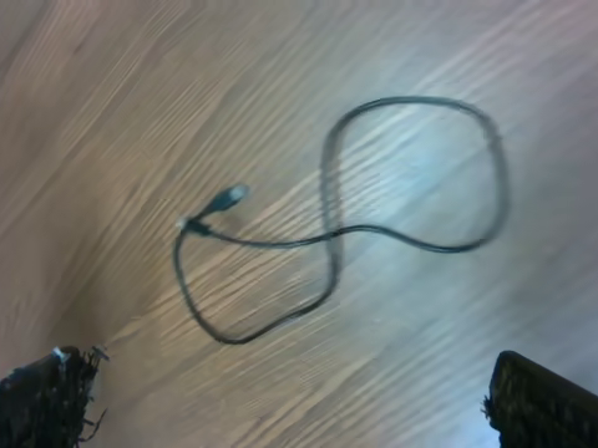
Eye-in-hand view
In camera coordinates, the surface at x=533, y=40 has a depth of 0.297 m.
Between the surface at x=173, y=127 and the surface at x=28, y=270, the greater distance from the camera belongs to the surface at x=28, y=270.
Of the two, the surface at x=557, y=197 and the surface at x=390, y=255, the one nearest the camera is the surface at x=557, y=197.
